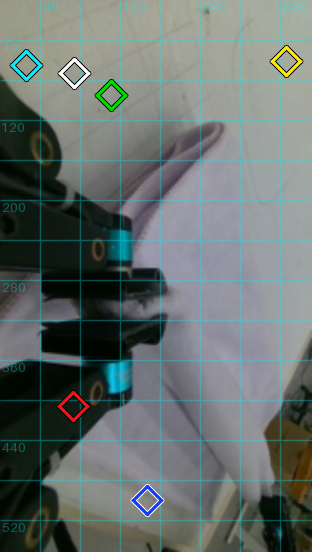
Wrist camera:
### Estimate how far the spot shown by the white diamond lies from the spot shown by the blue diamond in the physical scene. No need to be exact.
approx. 316 millimeters

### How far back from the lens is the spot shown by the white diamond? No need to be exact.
approx. 125 millimeters

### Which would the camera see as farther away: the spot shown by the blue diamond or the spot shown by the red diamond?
the spot shown by the blue diamond

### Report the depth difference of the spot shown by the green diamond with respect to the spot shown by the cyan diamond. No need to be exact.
approx. 28 millimeters

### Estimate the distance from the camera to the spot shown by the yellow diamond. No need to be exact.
approx. 250 millimeters

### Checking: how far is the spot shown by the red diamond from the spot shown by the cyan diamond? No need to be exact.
approx. 128 millimeters

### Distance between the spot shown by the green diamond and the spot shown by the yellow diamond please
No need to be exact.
approx. 204 millimeters

